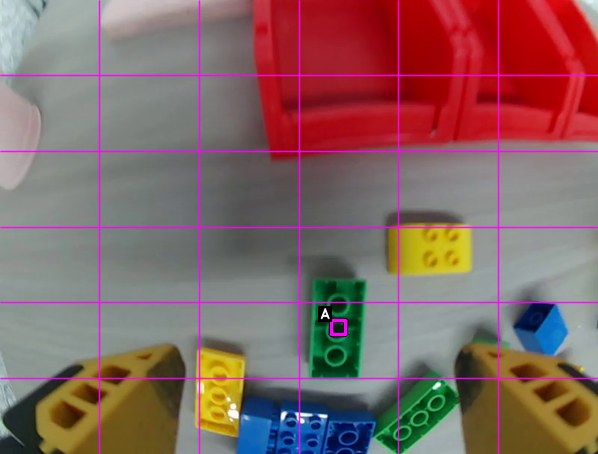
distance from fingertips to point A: 9.6 centimeters
